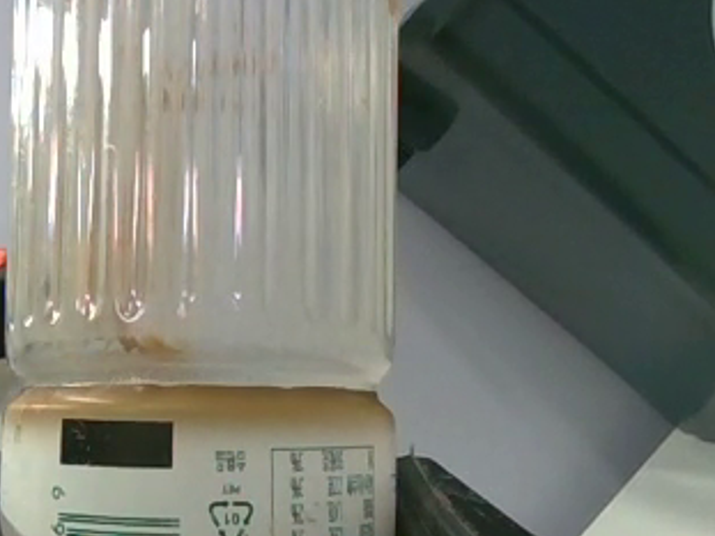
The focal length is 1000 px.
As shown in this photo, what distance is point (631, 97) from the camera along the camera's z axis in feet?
1.650

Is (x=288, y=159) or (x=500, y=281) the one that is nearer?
(x=288, y=159)

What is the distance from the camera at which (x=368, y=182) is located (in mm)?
119

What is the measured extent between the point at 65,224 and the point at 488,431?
0.691 m

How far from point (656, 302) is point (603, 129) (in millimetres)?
120

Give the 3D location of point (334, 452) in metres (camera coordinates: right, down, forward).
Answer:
(-0.003, 0.021, 0.111)

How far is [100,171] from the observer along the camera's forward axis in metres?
0.110

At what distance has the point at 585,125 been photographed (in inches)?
19.73

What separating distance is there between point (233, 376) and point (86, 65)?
0.040 meters

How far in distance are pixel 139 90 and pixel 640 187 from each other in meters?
0.428

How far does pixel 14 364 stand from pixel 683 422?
0.662 m

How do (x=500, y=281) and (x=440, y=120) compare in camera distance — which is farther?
(x=500, y=281)

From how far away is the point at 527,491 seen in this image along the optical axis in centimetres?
78.1

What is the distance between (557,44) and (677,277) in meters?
0.133

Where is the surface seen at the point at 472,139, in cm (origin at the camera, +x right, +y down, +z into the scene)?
(5.9, -6.8, 55.2)

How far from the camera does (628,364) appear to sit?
689 mm

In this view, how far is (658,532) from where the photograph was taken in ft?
2.203

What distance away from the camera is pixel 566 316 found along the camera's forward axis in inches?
27.52

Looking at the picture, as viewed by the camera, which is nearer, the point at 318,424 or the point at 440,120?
the point at 318,424

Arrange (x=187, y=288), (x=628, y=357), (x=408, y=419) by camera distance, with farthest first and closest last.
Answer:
(x=408, y=419)
(x=628, y=357)
(x=187, y=288)

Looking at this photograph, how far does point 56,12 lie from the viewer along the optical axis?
0.384 ft

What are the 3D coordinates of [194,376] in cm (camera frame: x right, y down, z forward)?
(-1.8, 1.2, 10.6)

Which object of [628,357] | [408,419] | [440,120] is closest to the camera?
[440,120]
